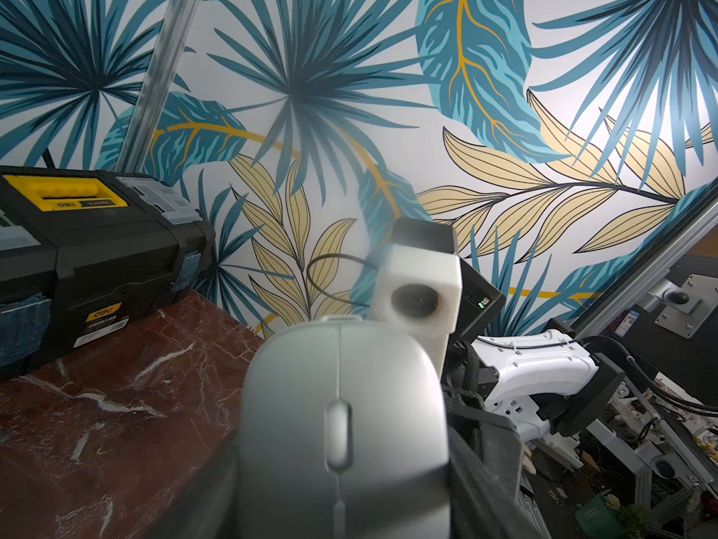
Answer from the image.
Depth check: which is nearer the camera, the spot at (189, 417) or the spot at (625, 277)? The spot at (189, 417).
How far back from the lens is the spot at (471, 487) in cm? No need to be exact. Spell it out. Seven centimetres.
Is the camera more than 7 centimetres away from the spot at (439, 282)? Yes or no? Yes.
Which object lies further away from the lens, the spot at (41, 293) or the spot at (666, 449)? The spot at (666, 449).
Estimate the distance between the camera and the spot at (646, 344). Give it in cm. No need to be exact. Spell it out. Sixty-seven centimetres.
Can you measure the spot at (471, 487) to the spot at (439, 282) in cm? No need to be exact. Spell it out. Seven centimetres.
